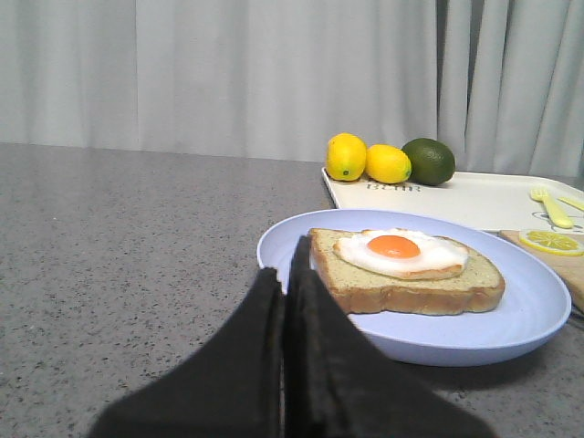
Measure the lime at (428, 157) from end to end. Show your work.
Actual size: about 7.3 cm
Opposite edges: (423, 138), (437, 184)
Size in the image = sqrt((437 - 423)^2 + (184 - 138)^2) = 48 px
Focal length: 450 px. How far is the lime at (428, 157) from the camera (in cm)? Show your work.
Distance = focal length * actual size / size in the image = 450 * 7.3 / 48 = 68.4 cm
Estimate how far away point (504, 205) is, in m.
0.607
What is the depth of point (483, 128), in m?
0.792
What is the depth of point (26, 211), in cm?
47.5
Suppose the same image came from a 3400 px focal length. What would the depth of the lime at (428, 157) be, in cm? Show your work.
Distance = focal length * actual size / size in the image = 3400 * 7.3 / 48 = 517.1 cm
